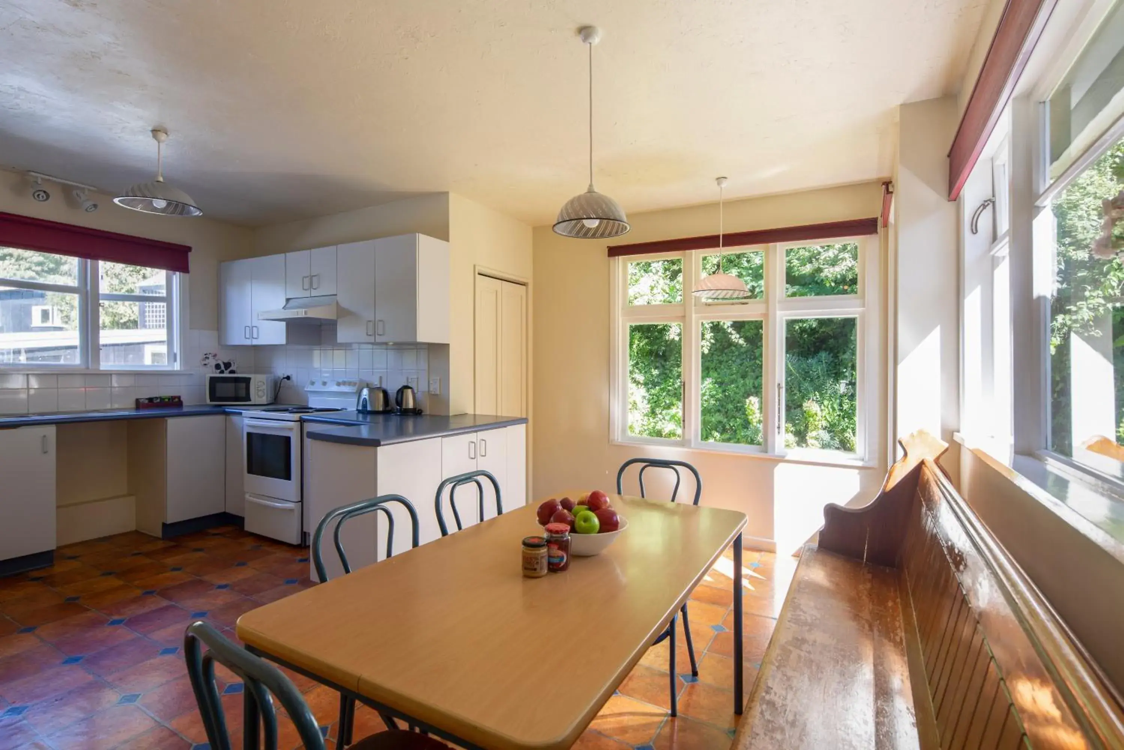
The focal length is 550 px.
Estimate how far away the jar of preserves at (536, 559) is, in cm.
144.5
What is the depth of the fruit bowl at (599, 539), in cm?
158.6
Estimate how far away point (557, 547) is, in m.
1.493
